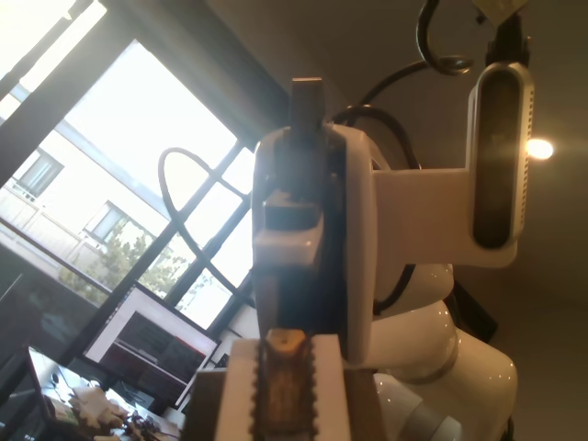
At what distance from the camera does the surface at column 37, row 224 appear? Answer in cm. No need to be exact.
~275 centimeters
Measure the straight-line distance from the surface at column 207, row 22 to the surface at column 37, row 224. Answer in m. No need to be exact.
~1.31 meters
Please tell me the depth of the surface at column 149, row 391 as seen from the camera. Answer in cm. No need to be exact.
~222 centimeters
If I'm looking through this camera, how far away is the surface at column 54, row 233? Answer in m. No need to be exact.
~2.79 meters
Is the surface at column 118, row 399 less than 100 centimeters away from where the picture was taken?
no
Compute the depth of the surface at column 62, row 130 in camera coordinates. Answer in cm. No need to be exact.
~274 centimeters
